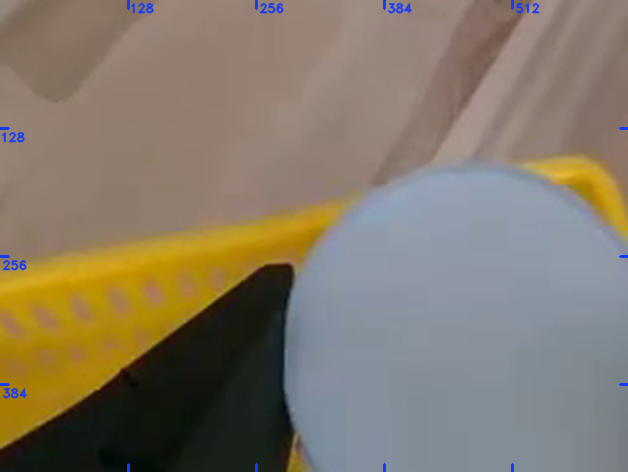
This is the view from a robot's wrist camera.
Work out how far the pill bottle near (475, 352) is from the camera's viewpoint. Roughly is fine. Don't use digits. Nine centimetres
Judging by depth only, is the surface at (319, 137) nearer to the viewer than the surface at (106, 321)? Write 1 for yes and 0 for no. 0
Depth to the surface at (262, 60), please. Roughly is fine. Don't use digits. Twenty-four centimetres
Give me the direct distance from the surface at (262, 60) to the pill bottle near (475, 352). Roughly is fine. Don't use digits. Sixteen centimetres
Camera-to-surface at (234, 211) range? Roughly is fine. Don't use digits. Twenty-three centimetres
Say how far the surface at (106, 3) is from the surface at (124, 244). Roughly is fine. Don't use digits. Seven centimetres
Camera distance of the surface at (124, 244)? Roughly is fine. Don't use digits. Twenty-two centimetres
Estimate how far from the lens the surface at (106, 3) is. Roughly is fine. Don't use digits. Twenty-four centimetres
